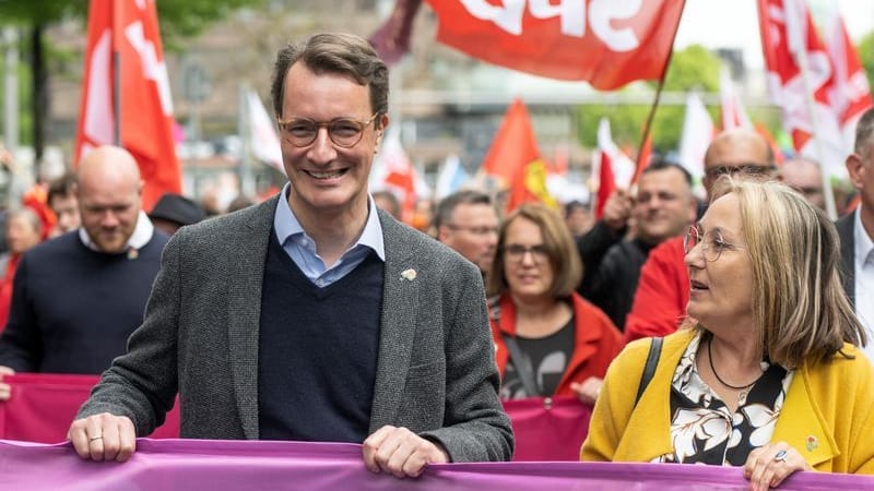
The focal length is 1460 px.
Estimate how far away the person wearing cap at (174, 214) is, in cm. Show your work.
Edges: (153, 225), (199, 204)
True size ~ 28.0 cm
Size in the image = sqrt((199 - 153)**2 + (225 - 204)**2) = 51 px
Depth = focal length * true size / size in the image = 1460 * 28.0 / 51 = 801.6 cm
